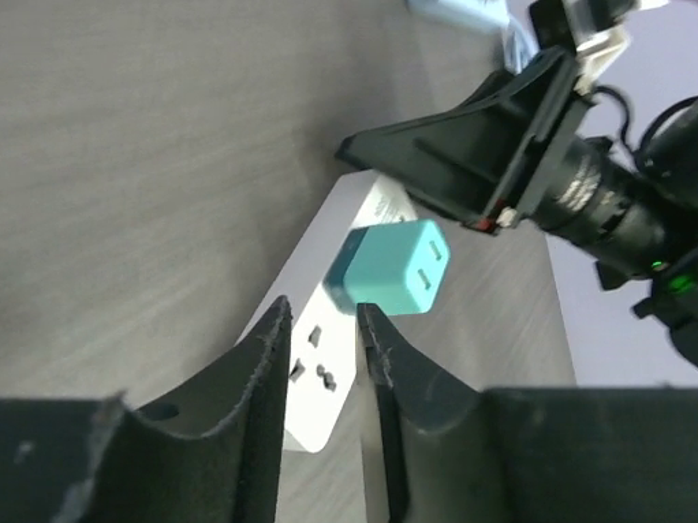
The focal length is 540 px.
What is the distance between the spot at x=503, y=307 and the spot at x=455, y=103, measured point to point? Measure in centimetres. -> about 19.6 cm
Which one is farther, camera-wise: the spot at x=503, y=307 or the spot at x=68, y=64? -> the spot at x=503, y=307
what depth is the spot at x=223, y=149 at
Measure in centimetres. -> about 24.5 cm
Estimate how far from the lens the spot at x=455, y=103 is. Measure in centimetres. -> about 47.0 cm
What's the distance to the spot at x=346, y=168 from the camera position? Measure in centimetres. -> about 32.4 cm
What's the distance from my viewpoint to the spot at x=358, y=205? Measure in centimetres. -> about 28.5 cm
